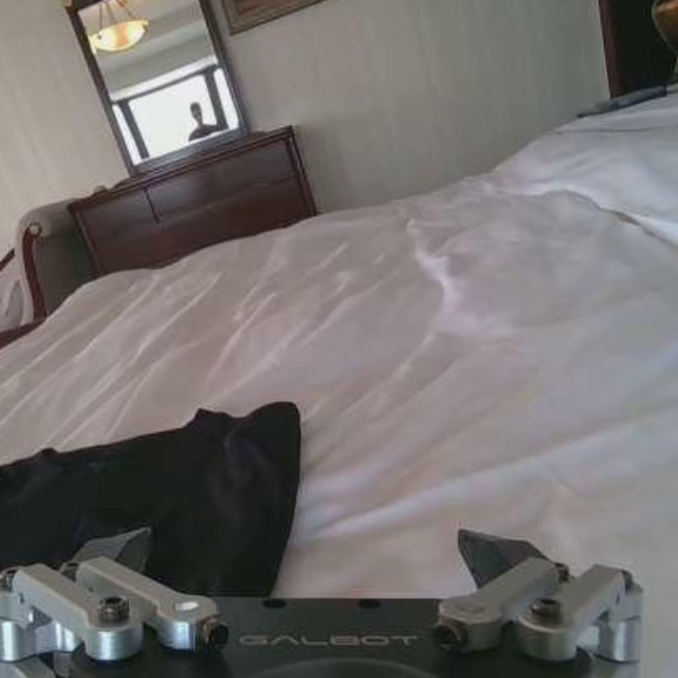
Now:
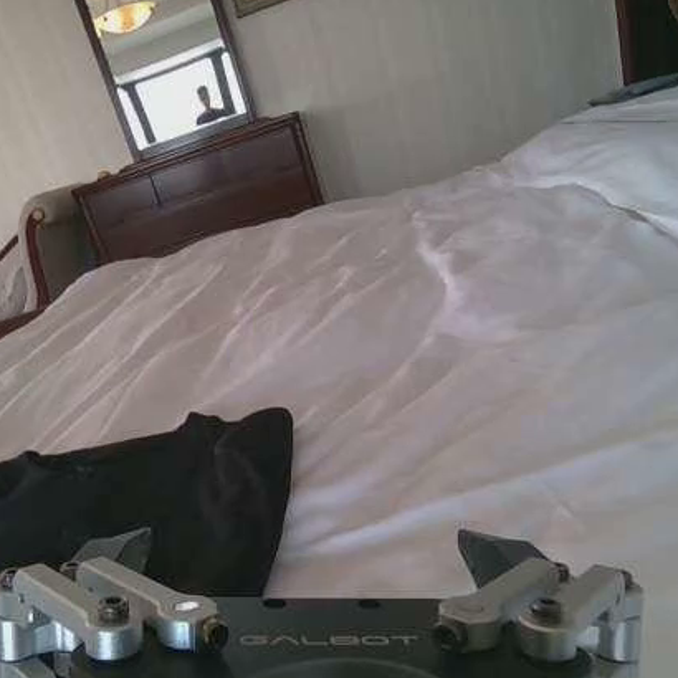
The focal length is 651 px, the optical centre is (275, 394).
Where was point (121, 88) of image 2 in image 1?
[116, 105]
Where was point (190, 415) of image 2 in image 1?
[199, 412]
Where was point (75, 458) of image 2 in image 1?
[88, 455]
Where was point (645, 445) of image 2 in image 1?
[641, 427]
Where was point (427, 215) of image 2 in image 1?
[422, 223]
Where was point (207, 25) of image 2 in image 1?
[201, 42]
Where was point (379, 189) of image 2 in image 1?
[372, 201]
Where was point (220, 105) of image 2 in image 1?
[213, 120]
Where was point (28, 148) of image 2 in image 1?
[24, 163]
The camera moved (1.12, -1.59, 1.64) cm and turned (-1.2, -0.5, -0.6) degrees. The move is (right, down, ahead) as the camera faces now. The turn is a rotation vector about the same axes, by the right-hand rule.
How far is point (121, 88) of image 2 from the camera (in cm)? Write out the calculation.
In image 1: (116, 105)
Lens distortion: small
Without the rotation = (116, 105) rotated by (1.2, 0.5, 0.6) degrees = (124, 88)
Disparity in x = 124 - 121 = 3 px, too small to triangulate
Depth by eye ≈ 337.6 cm
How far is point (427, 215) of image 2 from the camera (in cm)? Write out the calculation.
In image 1: (422, 223)
Lens distortion: small
Without the rotation = (422, 223) rotated by (1.2, 0.5, 0.6) degrees = (431, 210)
Disparity in y = 210 - 215 = -5 px, too small to triangulate
Depth by eye ≈ 120.3 cm
